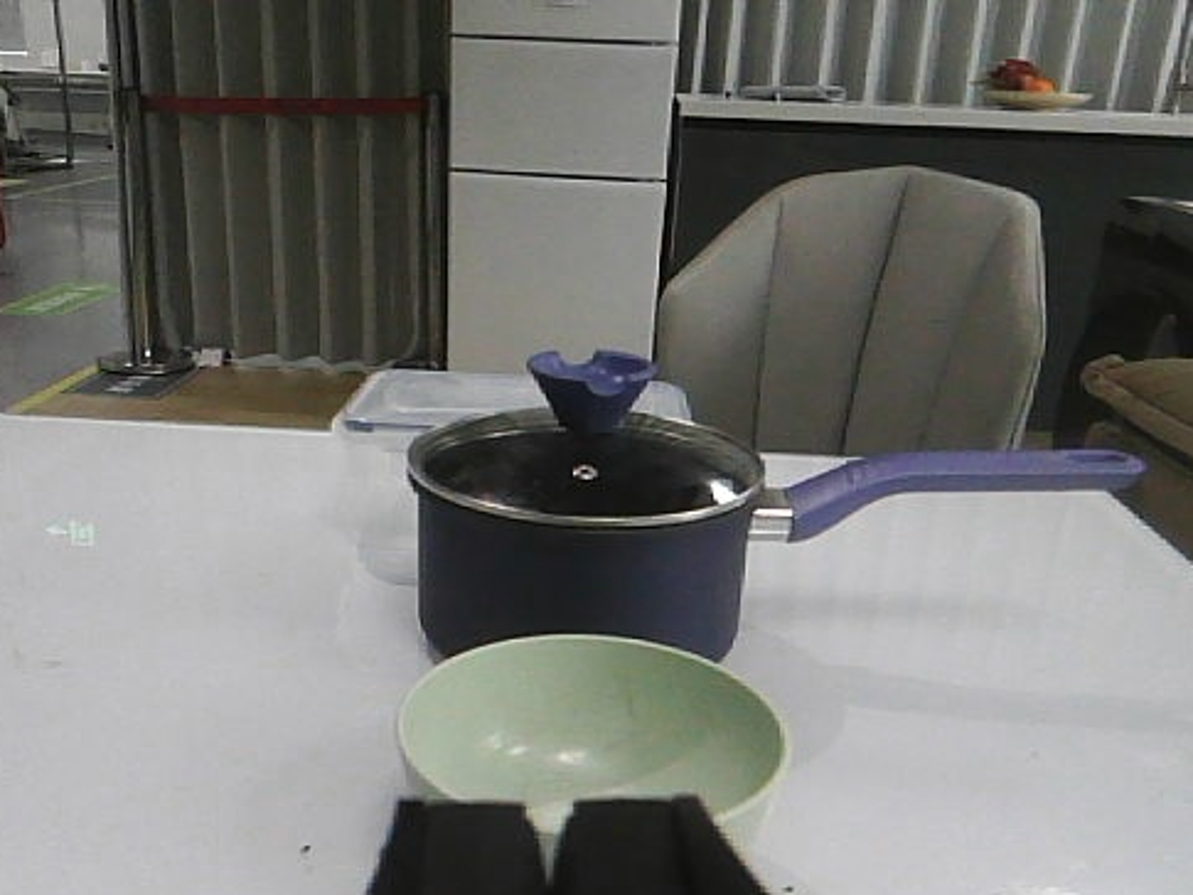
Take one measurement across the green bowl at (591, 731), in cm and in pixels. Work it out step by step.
Real size ≈ 13.3 cm
Edge pixels: (399, 741), (788, 741)
Size in pixels = 788 - 399 = 389 px
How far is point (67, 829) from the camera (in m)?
0.45
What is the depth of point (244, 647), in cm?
59.2
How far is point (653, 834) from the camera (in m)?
0.11
